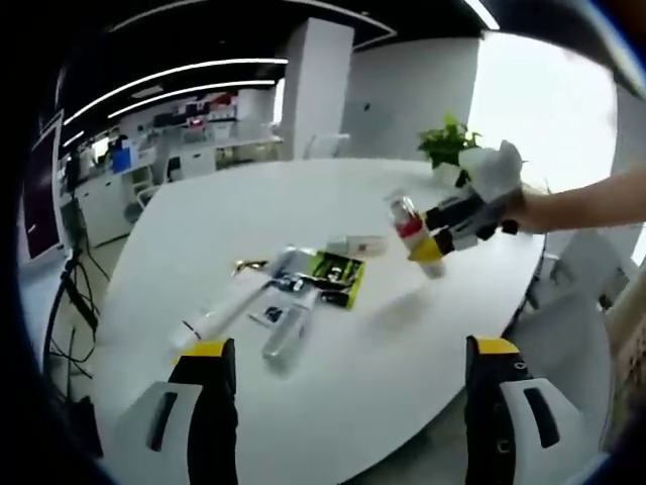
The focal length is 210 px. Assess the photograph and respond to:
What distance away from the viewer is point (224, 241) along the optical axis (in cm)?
41.5

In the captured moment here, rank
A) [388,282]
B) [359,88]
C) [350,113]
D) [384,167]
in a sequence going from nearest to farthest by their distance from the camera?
[388,282] < [384,167] < [359,88] < [350,113]

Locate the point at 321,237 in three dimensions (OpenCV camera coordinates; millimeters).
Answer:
(-49, -23, 464)

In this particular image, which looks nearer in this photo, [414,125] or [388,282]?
[388,282]

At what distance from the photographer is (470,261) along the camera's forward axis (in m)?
0.450

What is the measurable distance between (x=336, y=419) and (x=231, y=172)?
3.397 ft

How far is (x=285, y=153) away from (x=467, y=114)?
240.8 centimetres

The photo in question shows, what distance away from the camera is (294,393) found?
194 mm

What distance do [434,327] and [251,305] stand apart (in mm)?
278

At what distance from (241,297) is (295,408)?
0.180 meters

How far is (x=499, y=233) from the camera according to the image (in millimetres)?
610

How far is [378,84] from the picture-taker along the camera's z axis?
247.5cm

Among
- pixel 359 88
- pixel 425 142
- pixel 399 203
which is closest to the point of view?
pixel 399 203

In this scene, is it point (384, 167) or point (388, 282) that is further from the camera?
point (384, 167)

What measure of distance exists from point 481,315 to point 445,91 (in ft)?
8.857

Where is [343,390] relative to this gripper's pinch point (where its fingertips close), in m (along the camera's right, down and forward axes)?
(0.002, 0.110, 0.080)

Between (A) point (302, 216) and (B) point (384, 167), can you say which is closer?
(A) point (302, 216)

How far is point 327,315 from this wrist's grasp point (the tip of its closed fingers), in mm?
178

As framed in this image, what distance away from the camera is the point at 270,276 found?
0.345m

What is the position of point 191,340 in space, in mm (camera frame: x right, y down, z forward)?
(-190, 113, 197)

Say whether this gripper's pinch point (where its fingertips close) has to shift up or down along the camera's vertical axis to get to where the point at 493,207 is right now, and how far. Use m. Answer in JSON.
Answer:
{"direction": "up", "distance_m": 0.100}

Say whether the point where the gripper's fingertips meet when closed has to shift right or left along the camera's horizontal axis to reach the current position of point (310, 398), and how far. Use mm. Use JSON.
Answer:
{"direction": "left", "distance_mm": 35}

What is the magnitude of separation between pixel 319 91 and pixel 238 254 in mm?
2698

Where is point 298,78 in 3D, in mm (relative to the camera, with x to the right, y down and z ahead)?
(-567, -2104, 1978)

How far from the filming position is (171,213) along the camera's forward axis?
0.504 m

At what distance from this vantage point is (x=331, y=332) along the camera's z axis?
0.893 ft

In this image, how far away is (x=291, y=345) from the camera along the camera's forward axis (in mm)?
228
